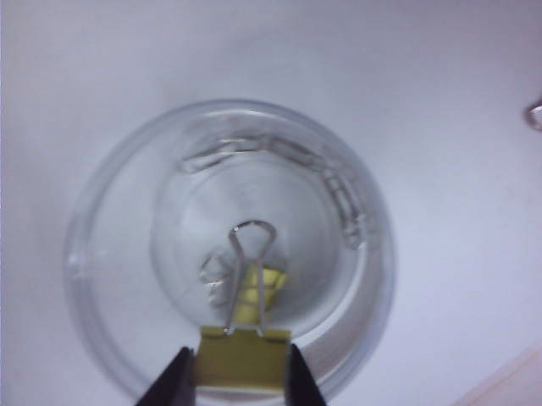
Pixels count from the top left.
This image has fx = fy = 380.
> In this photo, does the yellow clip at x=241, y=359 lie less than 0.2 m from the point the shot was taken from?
Yep.
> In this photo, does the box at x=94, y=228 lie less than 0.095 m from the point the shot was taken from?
Nope.
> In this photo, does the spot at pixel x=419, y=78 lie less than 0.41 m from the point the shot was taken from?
Yep.
